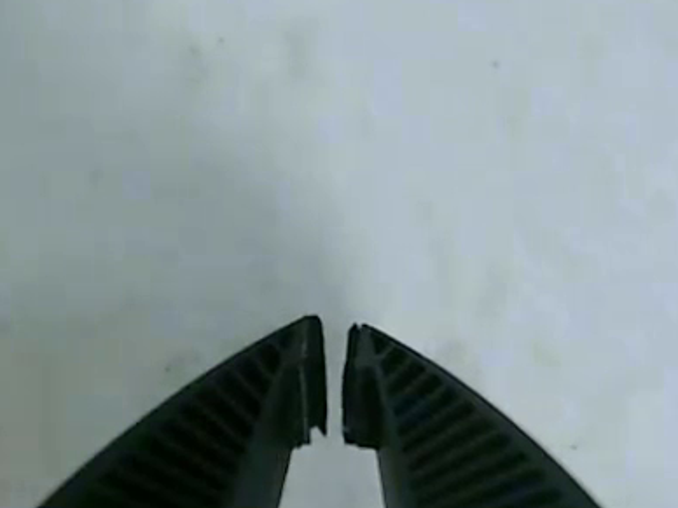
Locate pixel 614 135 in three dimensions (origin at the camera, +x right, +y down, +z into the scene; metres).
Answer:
(0.043, -0.019, 0.122)

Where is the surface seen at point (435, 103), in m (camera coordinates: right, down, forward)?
(0.015, -0.024, 0.123)

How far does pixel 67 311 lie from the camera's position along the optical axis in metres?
0.139

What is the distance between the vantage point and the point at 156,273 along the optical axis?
135 millimetres

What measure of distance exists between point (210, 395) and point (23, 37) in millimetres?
67

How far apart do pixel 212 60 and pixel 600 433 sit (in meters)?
0.090

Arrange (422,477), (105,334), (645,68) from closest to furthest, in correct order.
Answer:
(422,477) → (645,68) → (105,334)

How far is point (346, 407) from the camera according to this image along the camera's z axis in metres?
0.120

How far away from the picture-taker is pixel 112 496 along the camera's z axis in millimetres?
88

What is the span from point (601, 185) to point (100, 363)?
0.297ft

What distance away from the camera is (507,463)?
0.305 ft

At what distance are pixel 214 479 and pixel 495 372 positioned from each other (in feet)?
0.192

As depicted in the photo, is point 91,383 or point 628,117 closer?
point 628,117

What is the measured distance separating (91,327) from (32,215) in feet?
0.071

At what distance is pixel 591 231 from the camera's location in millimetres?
126

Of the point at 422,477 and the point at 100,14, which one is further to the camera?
the point at 100,14

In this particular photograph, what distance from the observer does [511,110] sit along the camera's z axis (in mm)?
122

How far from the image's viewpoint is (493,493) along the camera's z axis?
8.8 centimetres

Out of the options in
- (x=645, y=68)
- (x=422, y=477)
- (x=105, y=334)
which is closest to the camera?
(x=422, y=477)

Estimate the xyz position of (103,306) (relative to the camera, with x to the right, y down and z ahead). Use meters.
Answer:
(-0.040, 0.009, 0.138)

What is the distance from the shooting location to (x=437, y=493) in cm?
8.9

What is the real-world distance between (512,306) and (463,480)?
4.6 centimetres

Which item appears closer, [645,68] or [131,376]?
[645,68]
